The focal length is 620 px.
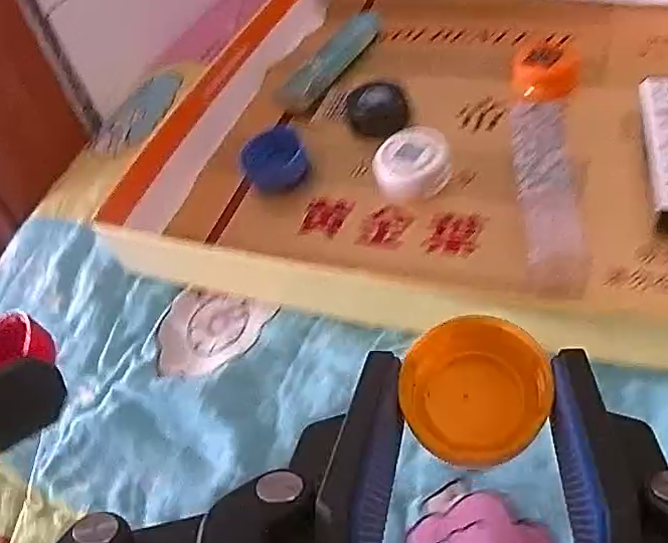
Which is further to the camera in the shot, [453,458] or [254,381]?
[254,381]

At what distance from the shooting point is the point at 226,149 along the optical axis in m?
0.304

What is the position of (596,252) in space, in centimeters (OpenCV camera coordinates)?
(9.3, -0.6, 20.6)

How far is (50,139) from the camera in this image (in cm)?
34.7

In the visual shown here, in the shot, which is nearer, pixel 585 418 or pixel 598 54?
pixel 585 418

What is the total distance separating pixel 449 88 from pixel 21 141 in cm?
24.9

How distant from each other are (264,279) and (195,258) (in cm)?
2.9

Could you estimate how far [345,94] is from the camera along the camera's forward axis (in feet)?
0.991

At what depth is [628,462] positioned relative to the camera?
0.262 ft

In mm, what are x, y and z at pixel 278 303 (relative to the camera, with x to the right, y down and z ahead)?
(-21, 12, 233)

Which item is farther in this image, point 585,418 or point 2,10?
point 2,10

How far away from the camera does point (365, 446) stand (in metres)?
0.092

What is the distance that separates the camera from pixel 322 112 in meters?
0.298

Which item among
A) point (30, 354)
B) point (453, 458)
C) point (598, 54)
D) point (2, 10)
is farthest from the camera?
point (2, 10)

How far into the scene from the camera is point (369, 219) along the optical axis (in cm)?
24.7

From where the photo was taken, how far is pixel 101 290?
0.886 feet

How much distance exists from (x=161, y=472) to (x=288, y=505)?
0.144 m

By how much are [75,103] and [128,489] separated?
250 millimetres

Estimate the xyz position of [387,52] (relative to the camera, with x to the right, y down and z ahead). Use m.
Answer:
(0.026, -0.118, 0.319)

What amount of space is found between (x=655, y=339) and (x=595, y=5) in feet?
0.741

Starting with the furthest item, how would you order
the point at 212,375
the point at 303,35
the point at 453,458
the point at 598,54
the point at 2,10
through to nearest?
the point at 303,35, the point at 2,10, the point at 598,54, the point at 212,375, the point at 453,458

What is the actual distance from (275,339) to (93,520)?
0.150 m

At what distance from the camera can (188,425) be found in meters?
0.214
